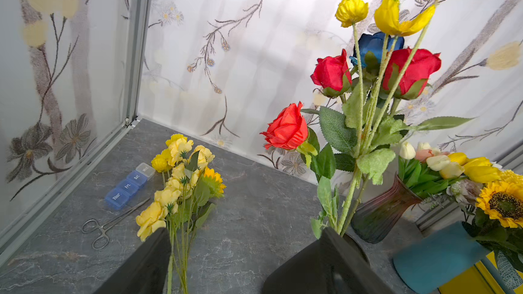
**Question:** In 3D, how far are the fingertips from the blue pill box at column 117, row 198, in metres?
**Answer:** 0.418m

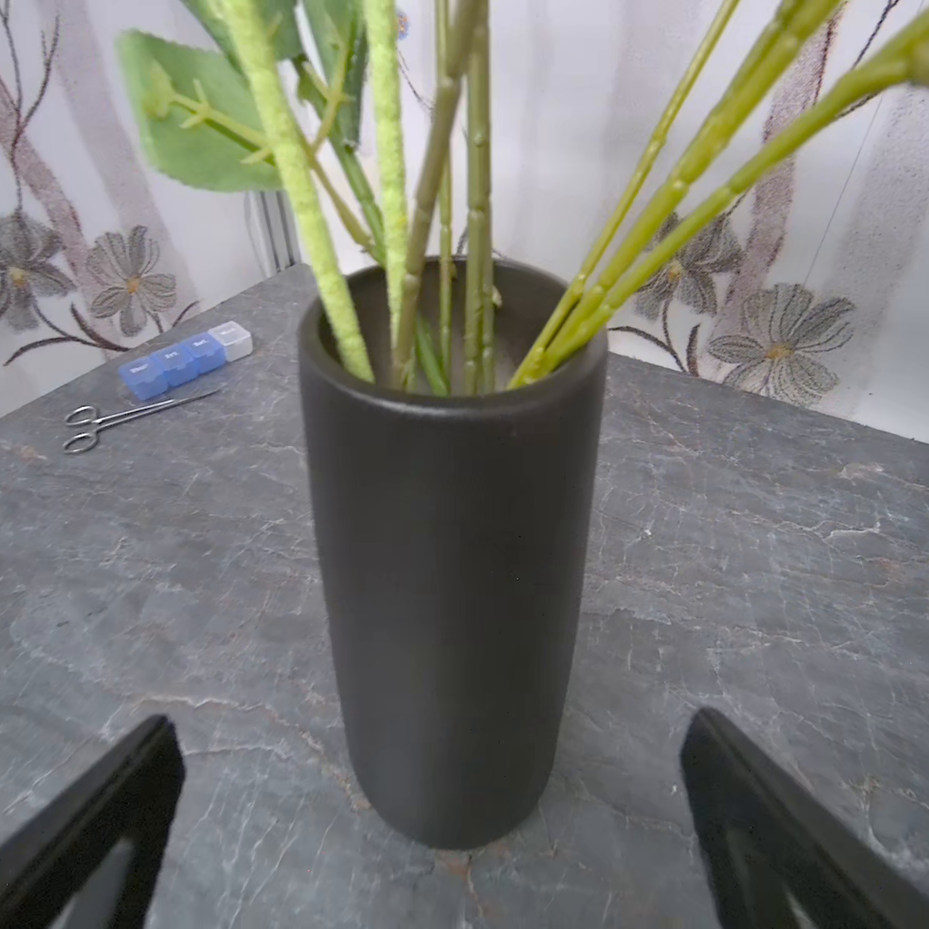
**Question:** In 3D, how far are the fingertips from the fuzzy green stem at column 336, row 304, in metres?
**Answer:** 0.090m

